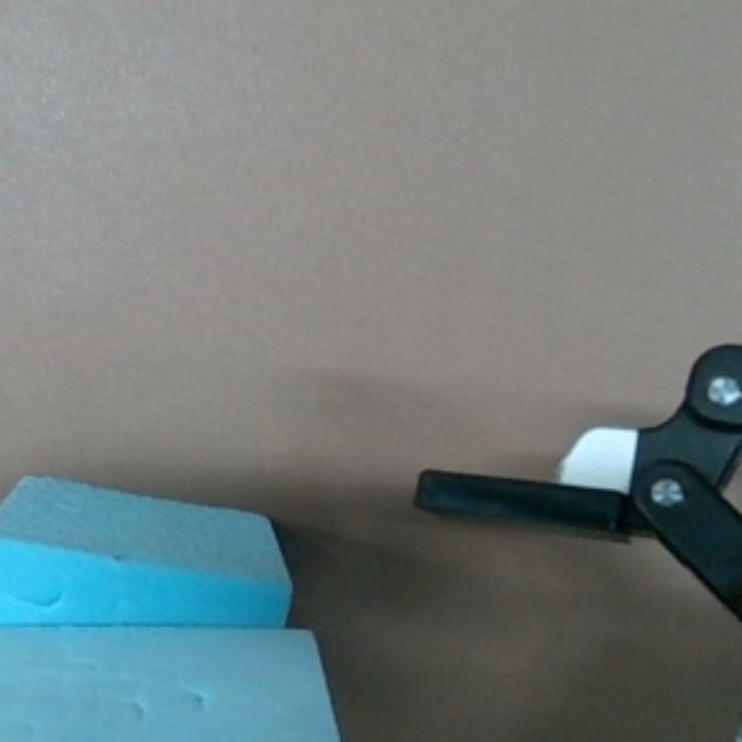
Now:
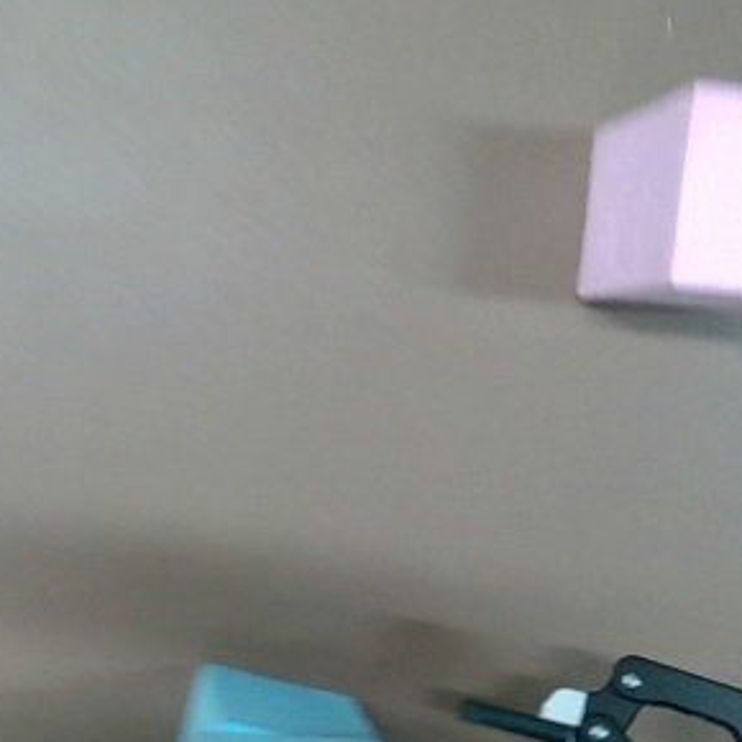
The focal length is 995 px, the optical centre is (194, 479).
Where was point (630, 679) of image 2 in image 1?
[721, 389]
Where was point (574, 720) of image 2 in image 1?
[620, 482]
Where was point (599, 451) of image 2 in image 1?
[640, 74]
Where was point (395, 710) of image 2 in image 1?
[336, 529]
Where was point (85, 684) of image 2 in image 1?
out of view
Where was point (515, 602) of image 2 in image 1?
[516, 341]
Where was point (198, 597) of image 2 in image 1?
out of view
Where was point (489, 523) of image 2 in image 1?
[464, 210]
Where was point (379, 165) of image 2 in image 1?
out of view
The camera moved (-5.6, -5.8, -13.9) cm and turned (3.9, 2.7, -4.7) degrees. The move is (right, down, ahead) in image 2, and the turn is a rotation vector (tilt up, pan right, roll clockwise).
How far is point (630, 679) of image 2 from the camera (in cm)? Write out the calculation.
In image 1: (721, 389)
Lens distortion: small
With the camera's turn undone = (721, 389) rotated by (-3.9, -2.7, 4.7) degrees = (664, 499)
Parallax in y = 499 − 679 = -180 px
Pixels from centre = 499 − 479 = 20 px
Depth = (focal length × move down − pixels from centre × move ahead) / parallax = (995 × (-5.8) − 20 × (-13.9)) / (-180) = (-5771 − (-278)) / (-180) = -5493 / (-180) = 30.5 cm
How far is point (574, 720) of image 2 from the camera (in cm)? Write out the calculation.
In image 1: (620, 482)
Lens distortion: small
With the camera's turn undone = (620, 482) rotated by (-3.9, -2.7, 4.7) degrees = (563, 582)
Parallax in y = 582 − 720 = -138 px
Pixels from centre = 582 − 479 = 103 px
Depth = (focal length × move down − pixels from centre × move ahead) / parallax = (995 × (-5.8) − 103 × (-13.9)) / (-138) = (-5771 − (-1431.7)) / (-138) = -4339.3 / (-138) = 31.4 cm
